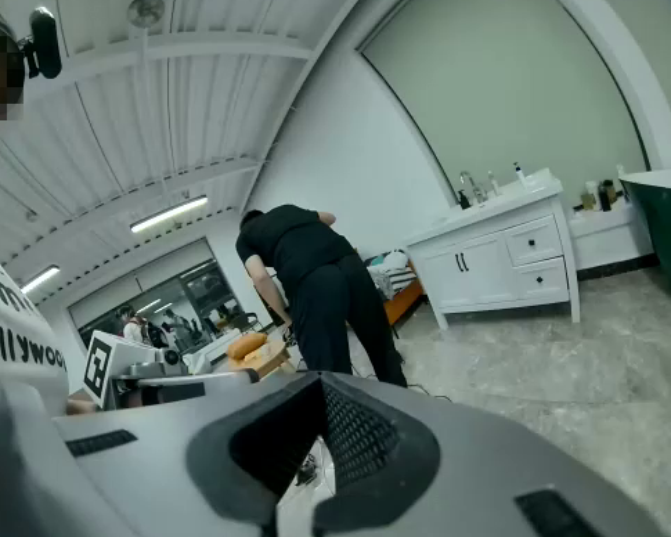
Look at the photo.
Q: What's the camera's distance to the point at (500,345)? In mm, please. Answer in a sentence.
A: The point at (500,345) is at a depth of 1054mm.
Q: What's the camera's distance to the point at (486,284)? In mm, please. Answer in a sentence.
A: The point at (486,284) is at a depth of 1159mm.
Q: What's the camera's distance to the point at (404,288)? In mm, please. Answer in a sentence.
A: The point at (404,288) is at a depth of 1840mm.
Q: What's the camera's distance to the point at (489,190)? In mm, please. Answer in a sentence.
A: The point at (489,190) is at a depth of 1417mm.
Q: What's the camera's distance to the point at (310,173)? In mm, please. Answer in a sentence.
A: The point at (310,173) is at a depth of 2506mm.
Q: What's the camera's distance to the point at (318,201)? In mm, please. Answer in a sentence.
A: The point at (318,201) is at a depth of 2627mm.
